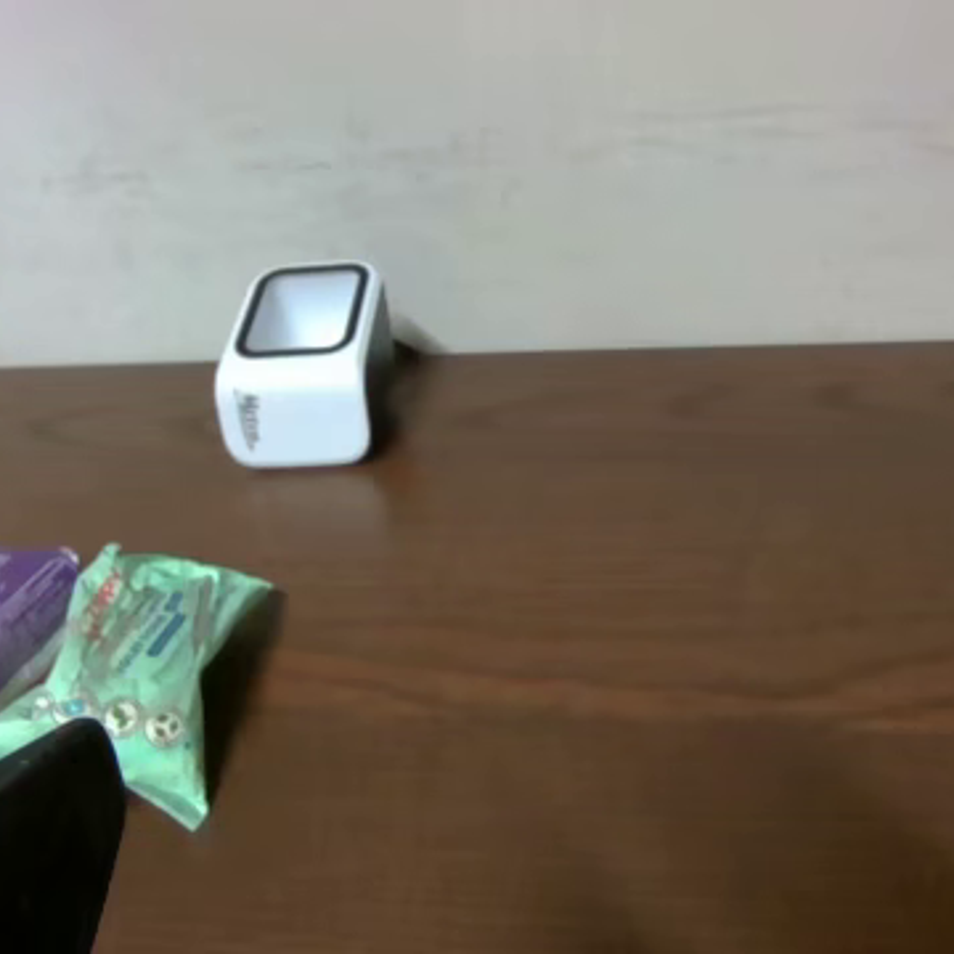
<question>If an object at the centre and the green packet at (157, 608) were listed from left to right, would the green packet at (157, 608) be listed before or after the centre object?</question>
<answer>before</answer>
<question>Suppose the green packet at (157, 608) gets bumped leftward in the photo. Does that move it toward the centre?</question>
<answer>no</answer>
